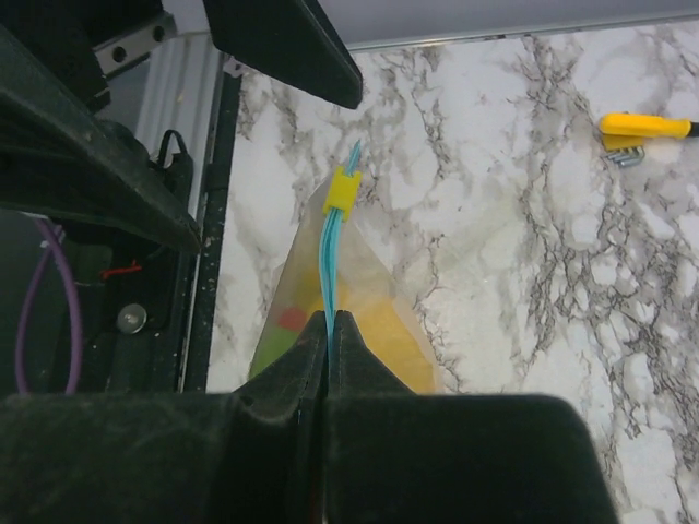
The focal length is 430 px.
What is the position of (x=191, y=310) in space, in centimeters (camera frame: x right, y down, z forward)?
(-15.7, 4.5, 41.7)

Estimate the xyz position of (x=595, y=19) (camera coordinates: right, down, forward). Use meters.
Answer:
(0.295, -0.297, 0.513)

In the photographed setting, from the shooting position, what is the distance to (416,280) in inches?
15.61

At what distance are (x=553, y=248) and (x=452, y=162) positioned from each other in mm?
130

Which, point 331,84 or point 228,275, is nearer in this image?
point 331,84

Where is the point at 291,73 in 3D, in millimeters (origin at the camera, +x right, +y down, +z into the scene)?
(-24, -75, 168)

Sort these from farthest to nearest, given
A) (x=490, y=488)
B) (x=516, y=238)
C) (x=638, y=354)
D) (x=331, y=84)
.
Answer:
(x=516, y=238)
(x=638, y=354)
(x=331, y=84)
(x=490, y=488)

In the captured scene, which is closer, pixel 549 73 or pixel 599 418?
pixel 599 418

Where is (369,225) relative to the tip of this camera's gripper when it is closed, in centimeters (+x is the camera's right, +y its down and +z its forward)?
(2.3, -5.8, 27.4)

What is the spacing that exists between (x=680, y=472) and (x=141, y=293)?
18.91 inches

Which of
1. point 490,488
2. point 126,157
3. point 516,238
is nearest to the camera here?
point 490,488

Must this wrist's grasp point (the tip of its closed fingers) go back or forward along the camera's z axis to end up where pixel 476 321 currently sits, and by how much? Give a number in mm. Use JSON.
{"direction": "forward", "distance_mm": 227}

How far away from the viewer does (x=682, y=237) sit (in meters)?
0.382

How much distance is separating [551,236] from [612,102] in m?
0.174

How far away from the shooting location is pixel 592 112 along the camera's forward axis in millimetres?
441

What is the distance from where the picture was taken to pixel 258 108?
19.51 inches

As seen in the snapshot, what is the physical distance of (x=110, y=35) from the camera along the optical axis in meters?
0.160

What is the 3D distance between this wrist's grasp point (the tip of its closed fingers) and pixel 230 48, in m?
0.122

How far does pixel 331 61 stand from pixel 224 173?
13.63 inches

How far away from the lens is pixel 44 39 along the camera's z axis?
13.6cm

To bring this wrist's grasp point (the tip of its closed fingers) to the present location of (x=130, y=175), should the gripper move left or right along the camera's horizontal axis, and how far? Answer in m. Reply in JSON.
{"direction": "left", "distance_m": 0.050}

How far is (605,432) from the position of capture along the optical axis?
1.090 ft

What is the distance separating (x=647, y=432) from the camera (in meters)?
0.329

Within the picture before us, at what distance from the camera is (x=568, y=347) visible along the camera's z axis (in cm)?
35.9

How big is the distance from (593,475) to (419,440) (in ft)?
0.041

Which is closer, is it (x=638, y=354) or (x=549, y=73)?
(x=638, y=354)

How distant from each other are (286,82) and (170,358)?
31.0 cm
